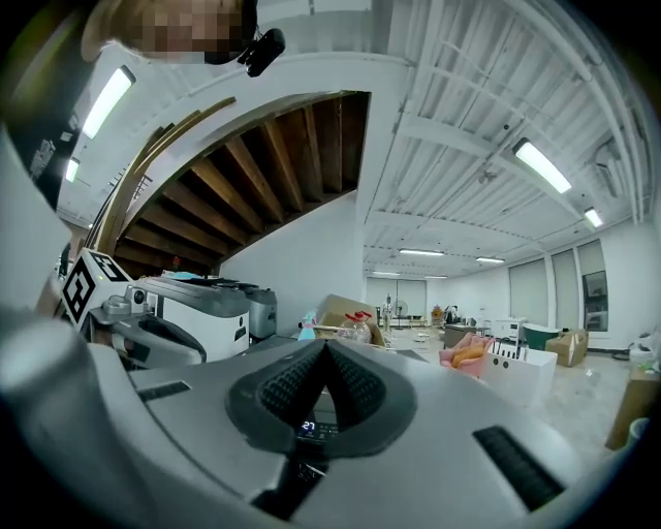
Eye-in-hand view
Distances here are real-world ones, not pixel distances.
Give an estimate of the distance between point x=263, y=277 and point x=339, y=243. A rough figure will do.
111 cm.
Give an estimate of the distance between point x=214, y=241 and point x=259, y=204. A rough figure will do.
74 cm.
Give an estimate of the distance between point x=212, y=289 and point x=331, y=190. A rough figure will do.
190 cm.
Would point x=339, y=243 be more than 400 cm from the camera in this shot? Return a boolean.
False
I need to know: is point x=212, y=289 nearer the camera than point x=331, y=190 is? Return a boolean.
True
